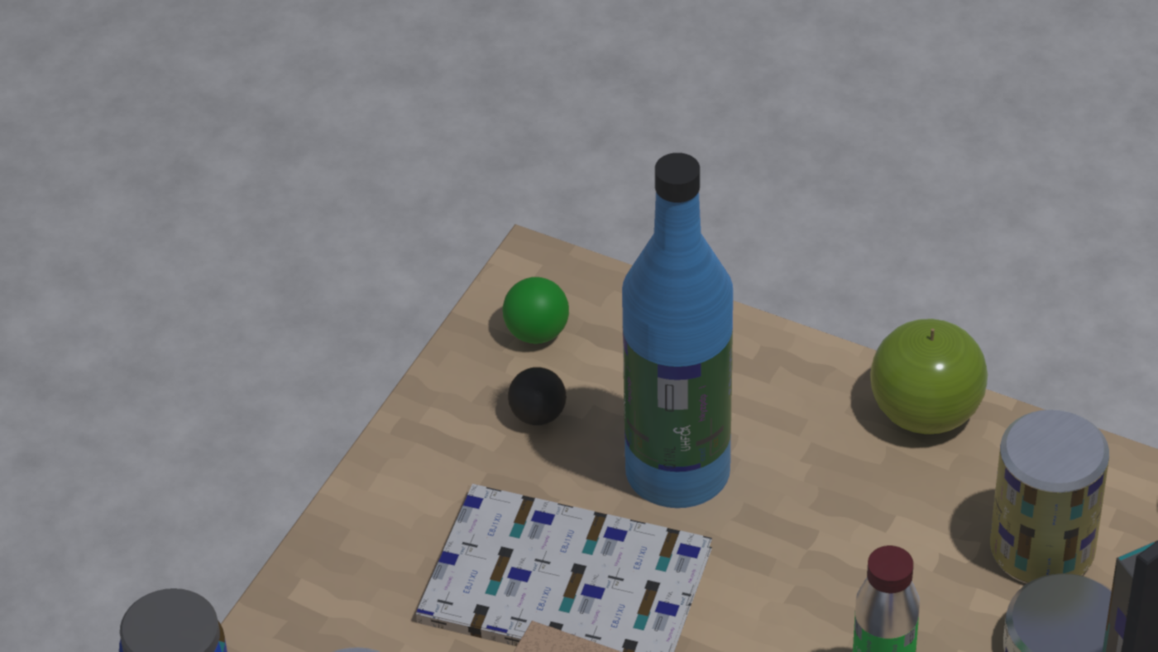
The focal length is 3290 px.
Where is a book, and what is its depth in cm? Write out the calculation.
Position in the image: (562, 574)
Edges: (442, 553), (689, 609)
Size in pixels = √((689 - 442)² + (609 - 553)²) = 253 px
Physical size ≈ 18.0 cm
Distance from the camera = focal length × physical size / size in pixels = 3290 × 18.0 / 253 = 234.1 cm
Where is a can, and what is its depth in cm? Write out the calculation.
Position in the image: (1049, 495)
Edges: (1040, 576), (1059, 411)
Size in pixels = √((1059 - 1040)² + (576 - 411)²) = 166 px
Physical size ≈ 11.7 cm
Distance from the camera = focal length × physical size / size in pixels = 3290 × 11.7 / 166 = 231.9 cm
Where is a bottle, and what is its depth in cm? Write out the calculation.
Position in the image: (677, 351)
Edges: (623, 330), (732, 330)
Size in pixels = 732 - 623 = 109 px
Physical size ≈ 7.5 cm
Distance from the camera = focal length × physical size / size in pixels = 3290 × 7.5 / 109 = 226.4 cm
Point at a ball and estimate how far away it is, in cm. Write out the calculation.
Position in the image: (535, 309)
Edges: (535, 276), (535, 342)
Size in pixels = 342 - 276 = 66 px
Physical size ≈ 4.9 cm
Distance from the camera = focal length × physical size / size in pixels = 3290 × 4.9 / 66 = 244.3 cm
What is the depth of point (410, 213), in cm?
369.2
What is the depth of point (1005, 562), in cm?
229.6
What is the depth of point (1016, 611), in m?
2.240
